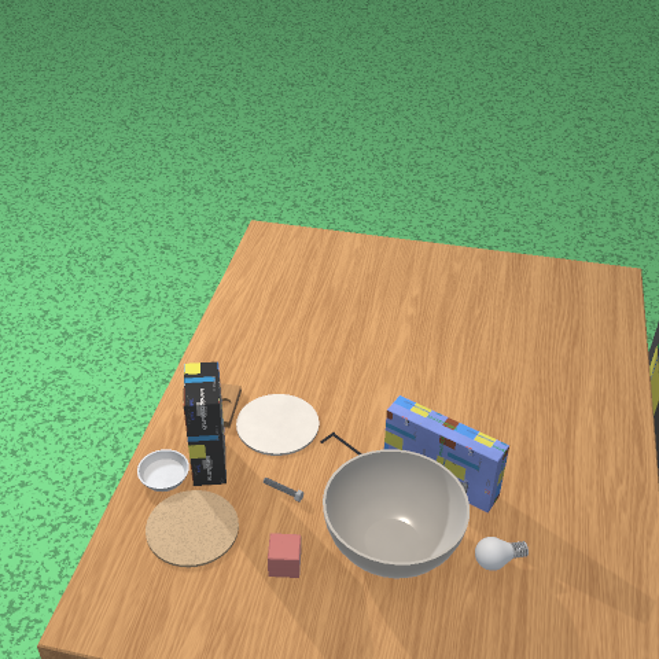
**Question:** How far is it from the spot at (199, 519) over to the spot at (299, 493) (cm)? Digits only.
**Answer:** 12

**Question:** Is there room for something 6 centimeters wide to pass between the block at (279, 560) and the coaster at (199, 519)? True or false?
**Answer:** false

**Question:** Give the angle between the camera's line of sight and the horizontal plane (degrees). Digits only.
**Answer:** 40

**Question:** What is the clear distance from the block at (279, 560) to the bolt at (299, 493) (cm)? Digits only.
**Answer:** 7

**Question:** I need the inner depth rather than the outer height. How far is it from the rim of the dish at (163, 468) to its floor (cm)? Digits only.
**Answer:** 1

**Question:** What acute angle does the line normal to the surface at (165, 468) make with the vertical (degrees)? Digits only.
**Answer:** 0

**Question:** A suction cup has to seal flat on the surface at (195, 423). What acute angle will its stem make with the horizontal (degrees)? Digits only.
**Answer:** 0

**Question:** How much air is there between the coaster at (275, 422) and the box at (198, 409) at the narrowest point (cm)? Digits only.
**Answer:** 2

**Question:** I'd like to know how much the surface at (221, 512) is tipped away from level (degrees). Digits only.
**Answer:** 0

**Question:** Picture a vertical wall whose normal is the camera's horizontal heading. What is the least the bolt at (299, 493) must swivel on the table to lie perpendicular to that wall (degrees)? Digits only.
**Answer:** 61

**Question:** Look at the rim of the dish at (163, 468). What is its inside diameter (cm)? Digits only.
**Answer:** 6

